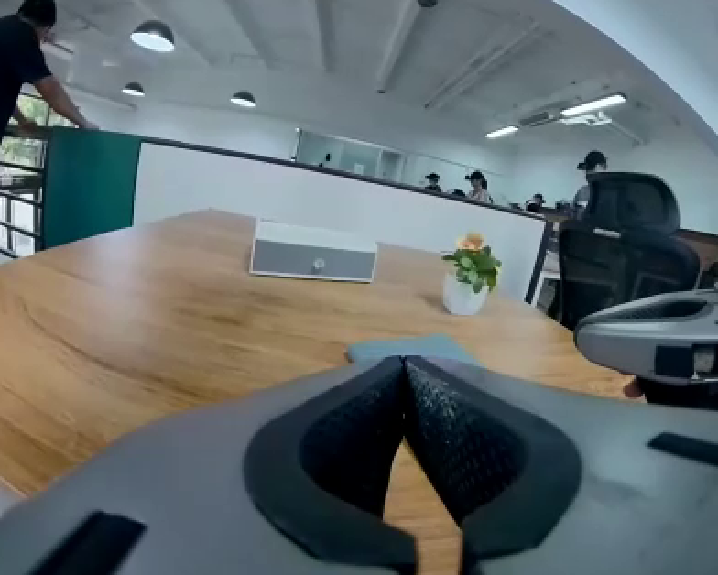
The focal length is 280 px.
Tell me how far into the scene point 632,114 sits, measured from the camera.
Approx. 245 cm.
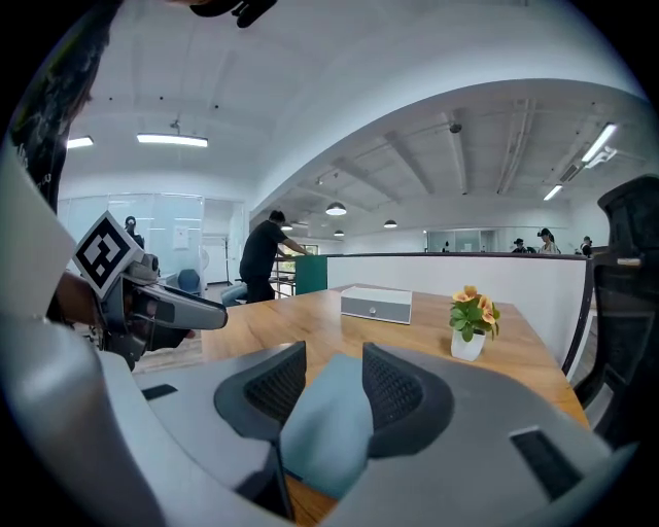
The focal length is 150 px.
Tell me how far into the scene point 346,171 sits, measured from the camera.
Approx. 361 cm.
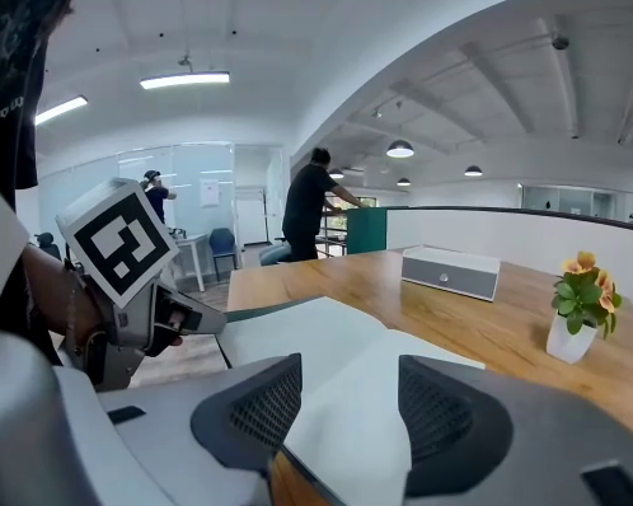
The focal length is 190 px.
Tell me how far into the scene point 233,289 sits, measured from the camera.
Approx. 50 cm.
